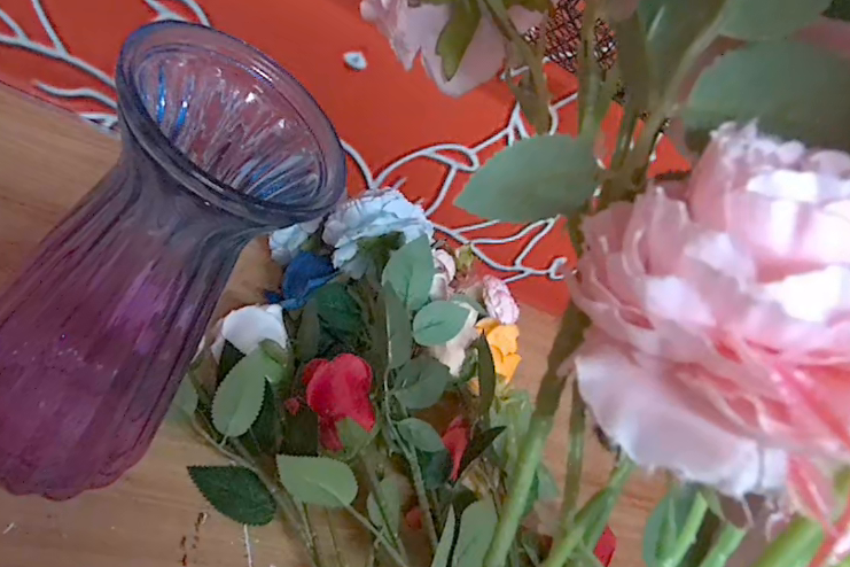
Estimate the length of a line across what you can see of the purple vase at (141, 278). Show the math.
Actual size ≈ 23.0 cm
Edges: (21, 492), (267, 58)
Apparent size = √((267 - 21)² + (492 - 58)²) = 499 px
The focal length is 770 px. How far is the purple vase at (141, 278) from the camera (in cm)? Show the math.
Distance = focal length · actual size / apparent size = 770 · 23.0 / 499 = 35.5 cm
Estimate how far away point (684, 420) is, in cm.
12.1
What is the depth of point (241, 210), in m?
0.29
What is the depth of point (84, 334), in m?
0.33
